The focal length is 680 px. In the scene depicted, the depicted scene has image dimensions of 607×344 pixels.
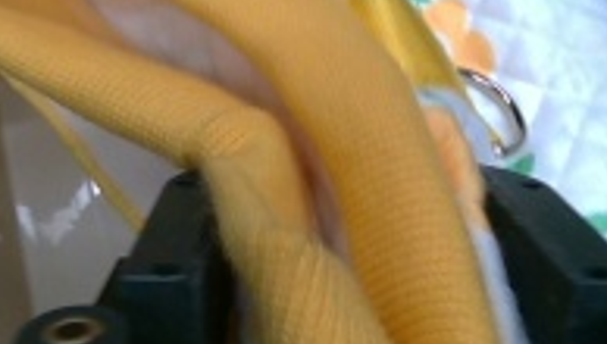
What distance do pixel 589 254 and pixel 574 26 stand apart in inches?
3.74

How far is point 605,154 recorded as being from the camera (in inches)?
5.80

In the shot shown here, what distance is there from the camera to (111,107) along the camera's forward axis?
0.098m

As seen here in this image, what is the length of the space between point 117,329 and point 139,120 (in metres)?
0.037

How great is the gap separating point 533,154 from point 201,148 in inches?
3.35

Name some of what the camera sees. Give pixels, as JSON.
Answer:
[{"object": "metal ring", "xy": [495, 114]}, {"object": "yellow knit cuff", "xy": [248, 54]}]

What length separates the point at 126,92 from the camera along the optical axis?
3.83 inches

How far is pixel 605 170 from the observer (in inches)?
5.72

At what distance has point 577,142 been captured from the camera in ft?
0.492

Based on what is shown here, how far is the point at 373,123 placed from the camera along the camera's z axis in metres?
0.091

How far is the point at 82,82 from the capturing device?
3.88 inches

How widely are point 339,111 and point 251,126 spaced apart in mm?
12

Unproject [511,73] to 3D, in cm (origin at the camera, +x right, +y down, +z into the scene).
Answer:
(4.7, -2.2, 15.7)

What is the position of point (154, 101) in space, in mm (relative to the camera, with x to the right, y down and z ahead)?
(-21, -10, 96)

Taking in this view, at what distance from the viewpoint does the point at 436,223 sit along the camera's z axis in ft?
0.274
